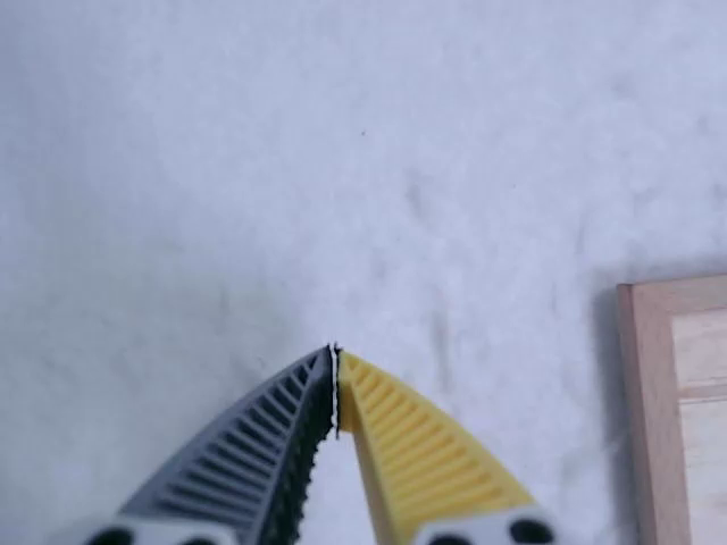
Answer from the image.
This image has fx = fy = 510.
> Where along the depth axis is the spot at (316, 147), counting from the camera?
Roughly 15.3 cm
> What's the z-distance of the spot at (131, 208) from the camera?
Roughly 15.4 cm
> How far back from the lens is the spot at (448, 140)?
Roughly 15.2 cm
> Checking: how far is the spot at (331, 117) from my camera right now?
Roughly 15.3 cm
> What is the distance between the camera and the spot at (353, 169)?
Roughly 15.3 cm
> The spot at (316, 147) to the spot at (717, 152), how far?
Roughly 11.8 cm
